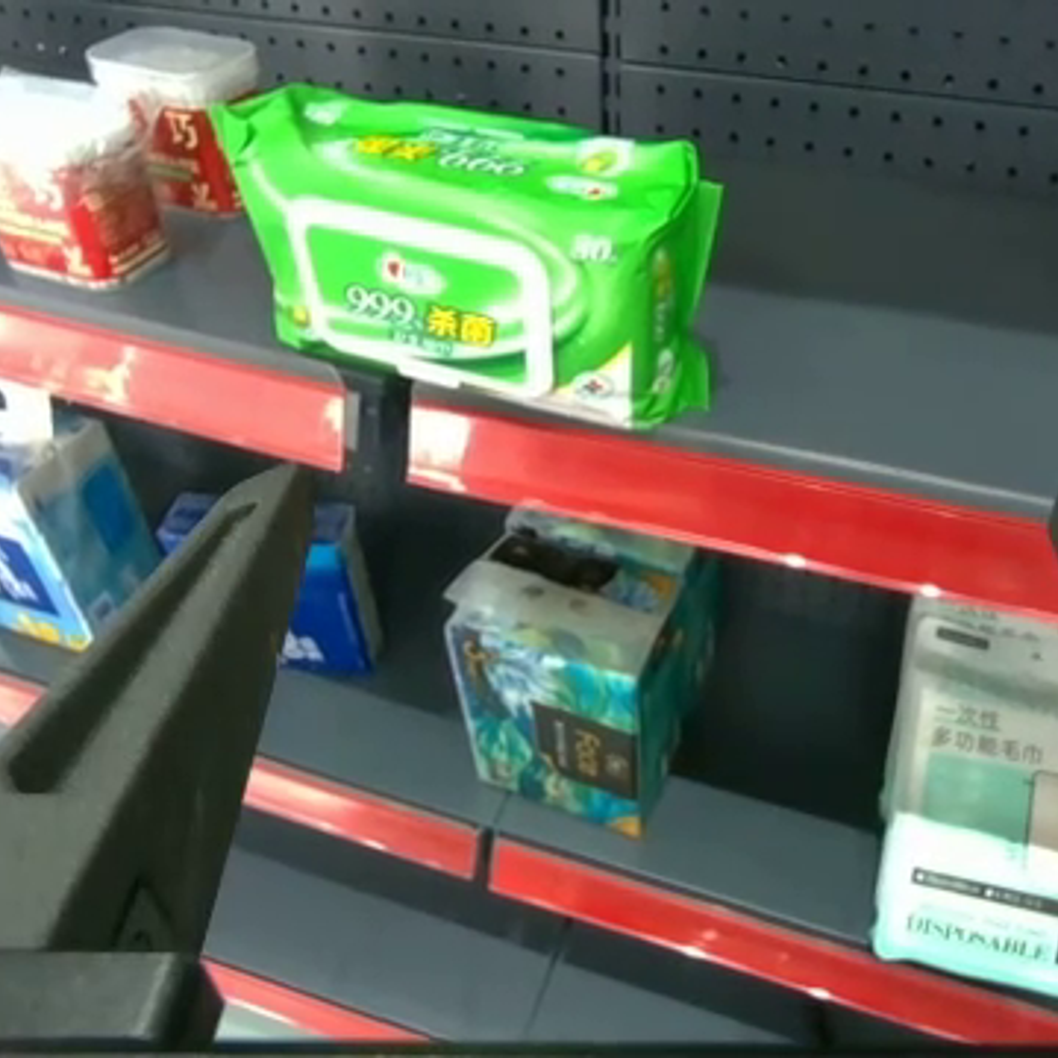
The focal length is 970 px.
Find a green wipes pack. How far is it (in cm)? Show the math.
Pixel: (483, 239)
Edge pixels: (255, 224), (697, 290)
Size in pixels = √((697 − 255)² + (290 − 224)²) = 447 px
Real size ≈ 18.2 cm
Depth = focal length × real size ÷ size in pixels = 970 × 18.2 ÷ 447 = 39.5 cm
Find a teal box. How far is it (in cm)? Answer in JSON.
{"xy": [24, 504], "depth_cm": 72.3}
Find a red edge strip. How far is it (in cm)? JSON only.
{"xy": [307, 1012], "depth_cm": 96.4}
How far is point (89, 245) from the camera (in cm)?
48.2
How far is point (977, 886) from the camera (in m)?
0.63
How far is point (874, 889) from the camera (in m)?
0.68
